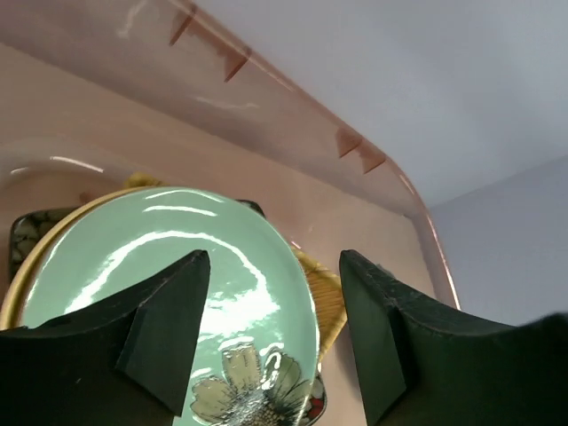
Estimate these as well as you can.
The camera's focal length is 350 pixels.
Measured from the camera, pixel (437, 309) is 3 in away.
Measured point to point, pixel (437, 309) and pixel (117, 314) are 3 in apart.
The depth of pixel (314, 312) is 12 in.
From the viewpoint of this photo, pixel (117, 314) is 3 in away.
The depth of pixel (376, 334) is 4 in.
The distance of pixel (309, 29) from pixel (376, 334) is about 12 in.
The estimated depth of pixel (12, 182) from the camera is 9 in.
